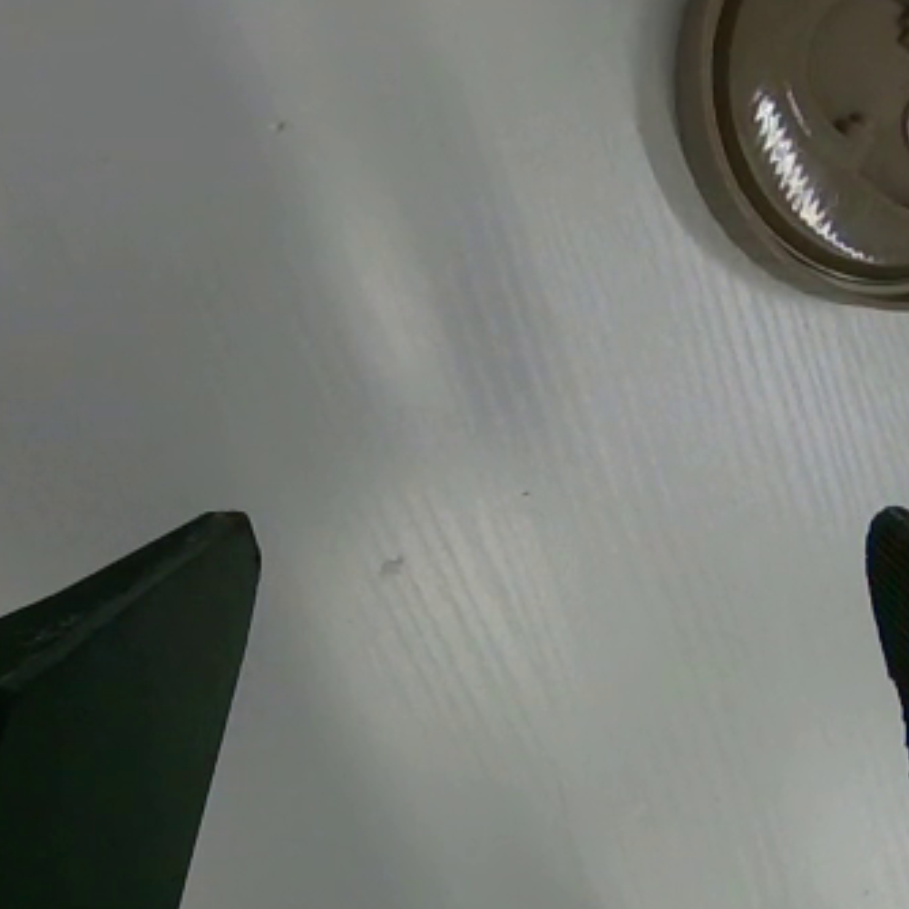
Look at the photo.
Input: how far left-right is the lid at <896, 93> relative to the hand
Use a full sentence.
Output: Taken left-right from the claw, the lid at <896, 93> is located 3.5 in to the right.
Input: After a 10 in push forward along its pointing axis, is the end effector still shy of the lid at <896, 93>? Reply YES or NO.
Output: NO
